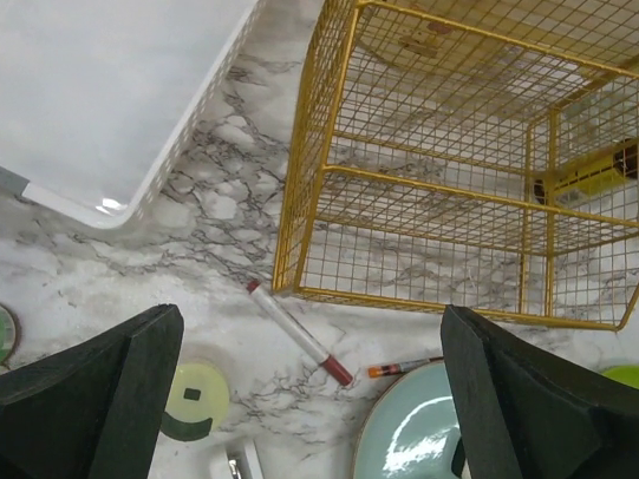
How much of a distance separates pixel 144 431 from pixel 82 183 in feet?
1.056

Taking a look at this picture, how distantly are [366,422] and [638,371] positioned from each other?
0.300 m

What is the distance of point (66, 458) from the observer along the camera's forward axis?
0.084 meters

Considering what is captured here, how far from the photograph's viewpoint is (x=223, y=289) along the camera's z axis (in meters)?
0.399

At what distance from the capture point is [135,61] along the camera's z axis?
1.351ft

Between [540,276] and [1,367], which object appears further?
[540,276]

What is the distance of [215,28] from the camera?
0.432 m

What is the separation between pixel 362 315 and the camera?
1.385ft

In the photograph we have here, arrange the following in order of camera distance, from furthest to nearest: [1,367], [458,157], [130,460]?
[458,157] > [1,367] > [130,460]

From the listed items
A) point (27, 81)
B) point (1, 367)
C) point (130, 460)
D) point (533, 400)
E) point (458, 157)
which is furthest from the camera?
point (458, 157)

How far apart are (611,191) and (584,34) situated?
5.74 inches

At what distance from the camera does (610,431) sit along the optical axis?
58 millimetres

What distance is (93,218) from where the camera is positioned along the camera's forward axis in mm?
306

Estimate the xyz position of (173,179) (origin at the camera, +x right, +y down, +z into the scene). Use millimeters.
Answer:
(-126, -51, 404)

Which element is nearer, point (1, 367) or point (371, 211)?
point (1, 367)

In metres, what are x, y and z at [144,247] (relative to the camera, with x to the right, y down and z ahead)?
(-0.146, 0.007, 0.390)

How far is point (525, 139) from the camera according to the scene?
0.494 meters

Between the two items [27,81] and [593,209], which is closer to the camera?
[27,81]

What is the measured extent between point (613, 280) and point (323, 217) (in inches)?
13.00

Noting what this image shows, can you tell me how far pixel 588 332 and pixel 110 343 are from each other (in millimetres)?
501

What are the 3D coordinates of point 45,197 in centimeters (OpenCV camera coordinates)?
(-17.6, -2.7, 30.1)

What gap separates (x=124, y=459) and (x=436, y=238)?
1.249ft

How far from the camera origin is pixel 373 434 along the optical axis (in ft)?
1.321
